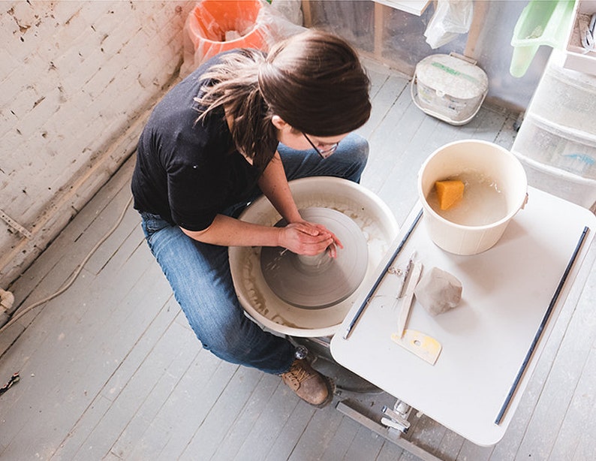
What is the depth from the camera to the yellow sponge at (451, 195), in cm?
109.0
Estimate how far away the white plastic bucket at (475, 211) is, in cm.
105.1
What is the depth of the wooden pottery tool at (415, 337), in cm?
100.5
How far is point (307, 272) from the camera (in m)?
1.334
